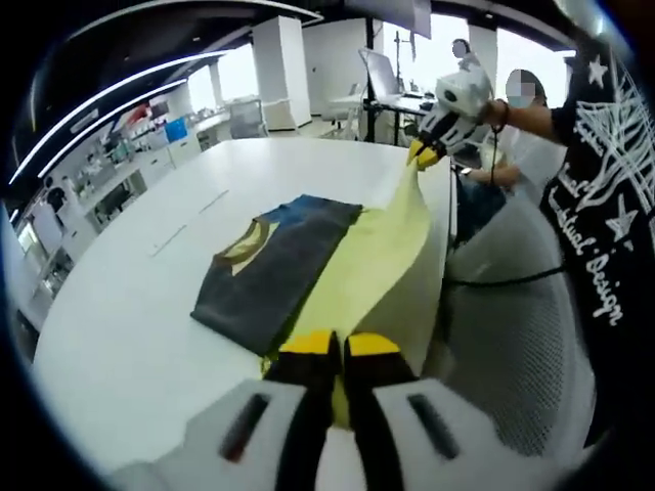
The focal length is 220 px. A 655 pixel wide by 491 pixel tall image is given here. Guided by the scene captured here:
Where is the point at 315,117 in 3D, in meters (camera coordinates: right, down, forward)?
(-0.512, -3.049, 4.673)

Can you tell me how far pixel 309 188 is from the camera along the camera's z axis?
0.524m

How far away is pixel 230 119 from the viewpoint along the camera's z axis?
2.299 m

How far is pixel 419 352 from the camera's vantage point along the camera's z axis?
22.7 centimetres

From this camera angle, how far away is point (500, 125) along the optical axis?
0.250m

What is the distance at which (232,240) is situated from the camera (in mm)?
402

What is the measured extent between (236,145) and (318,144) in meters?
0.475

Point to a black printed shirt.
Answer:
[605,205]

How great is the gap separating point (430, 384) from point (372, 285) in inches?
3.43

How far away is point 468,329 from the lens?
210 mm

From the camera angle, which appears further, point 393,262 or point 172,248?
point 172,248

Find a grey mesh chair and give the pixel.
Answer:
(521, 348)

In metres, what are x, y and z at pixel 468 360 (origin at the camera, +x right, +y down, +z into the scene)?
(0.151, 0.137, 0.185)

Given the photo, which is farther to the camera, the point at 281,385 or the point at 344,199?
the point at 344,199

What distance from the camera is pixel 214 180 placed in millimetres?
641

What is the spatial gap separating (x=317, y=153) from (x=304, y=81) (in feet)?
14.536

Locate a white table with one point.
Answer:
[122, 307]

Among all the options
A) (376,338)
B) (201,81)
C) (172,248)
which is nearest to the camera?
(376,338)

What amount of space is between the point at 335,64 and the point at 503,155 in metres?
4.636

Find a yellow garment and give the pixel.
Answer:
(370, 261)

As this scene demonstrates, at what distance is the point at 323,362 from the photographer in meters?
0.082
